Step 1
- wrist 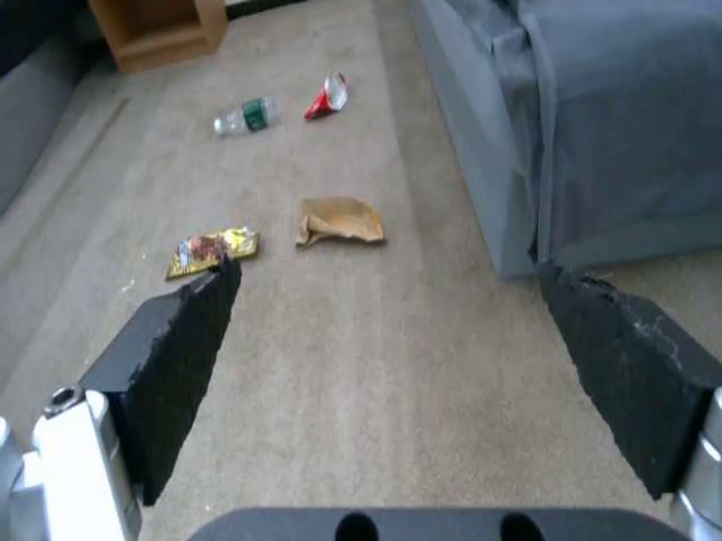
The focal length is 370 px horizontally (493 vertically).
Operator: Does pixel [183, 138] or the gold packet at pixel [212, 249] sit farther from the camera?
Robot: pixel [183, 138]
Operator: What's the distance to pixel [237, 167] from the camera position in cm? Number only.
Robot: 96.4
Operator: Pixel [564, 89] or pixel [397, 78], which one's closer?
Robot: pixel [564, 89]
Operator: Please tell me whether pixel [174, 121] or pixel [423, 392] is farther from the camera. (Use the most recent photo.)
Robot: pixel [174, 121]
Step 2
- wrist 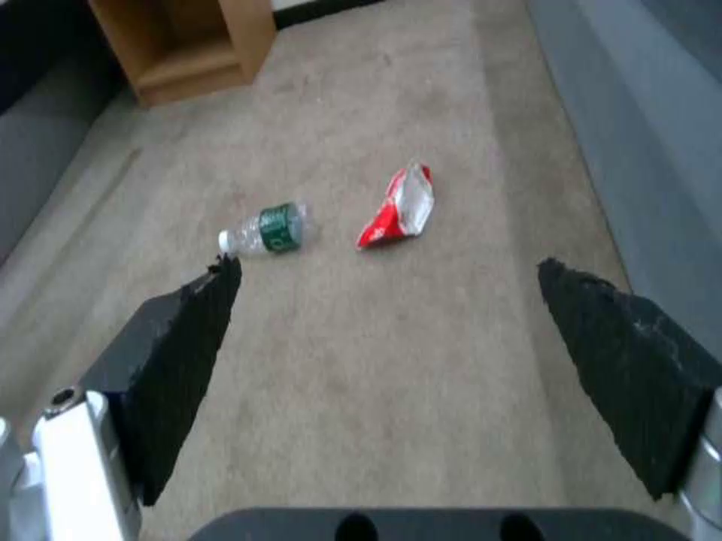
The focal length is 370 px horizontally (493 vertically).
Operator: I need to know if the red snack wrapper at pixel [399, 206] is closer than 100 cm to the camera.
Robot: Yep
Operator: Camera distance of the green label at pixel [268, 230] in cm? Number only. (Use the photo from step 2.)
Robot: 63.0
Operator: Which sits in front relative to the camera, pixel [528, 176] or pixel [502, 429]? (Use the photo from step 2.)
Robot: pixel [502, 429]
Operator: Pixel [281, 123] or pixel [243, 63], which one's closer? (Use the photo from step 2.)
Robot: pixel [281, 123]
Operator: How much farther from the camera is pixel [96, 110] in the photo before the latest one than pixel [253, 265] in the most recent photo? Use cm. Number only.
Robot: 67.9
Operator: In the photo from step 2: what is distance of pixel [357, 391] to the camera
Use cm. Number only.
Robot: 48.1
